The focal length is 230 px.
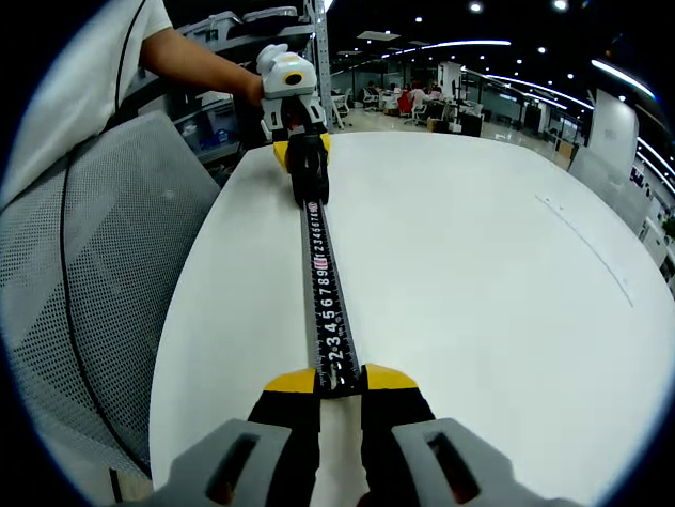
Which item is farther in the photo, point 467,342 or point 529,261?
point 529,261

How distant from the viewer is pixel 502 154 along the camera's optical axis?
1.648 ft

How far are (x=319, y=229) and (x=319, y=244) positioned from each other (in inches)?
0.93

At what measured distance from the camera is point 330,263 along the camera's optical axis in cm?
18.9

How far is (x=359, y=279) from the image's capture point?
186mm

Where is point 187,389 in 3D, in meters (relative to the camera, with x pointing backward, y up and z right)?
(-0.115, -0.097, -0.110)

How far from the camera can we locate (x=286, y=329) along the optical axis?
0.507 feet

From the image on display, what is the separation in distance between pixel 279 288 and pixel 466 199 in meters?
0.276

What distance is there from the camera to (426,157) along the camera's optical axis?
0.420 m

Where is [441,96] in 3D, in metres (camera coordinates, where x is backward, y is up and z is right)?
(-3.636, 3.410, 2.209)

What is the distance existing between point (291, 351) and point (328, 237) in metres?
0.112

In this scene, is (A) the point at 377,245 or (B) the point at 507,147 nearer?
(A) the point at 377,245

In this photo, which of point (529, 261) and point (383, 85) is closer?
point (529, 261)

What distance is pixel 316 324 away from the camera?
144mm

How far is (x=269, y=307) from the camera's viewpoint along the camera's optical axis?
170 mm

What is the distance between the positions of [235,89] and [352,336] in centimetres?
44.7

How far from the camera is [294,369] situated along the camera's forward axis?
131 millimetres

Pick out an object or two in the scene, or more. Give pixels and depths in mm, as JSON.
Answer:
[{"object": "blade", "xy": [323, 287], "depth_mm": 169}]
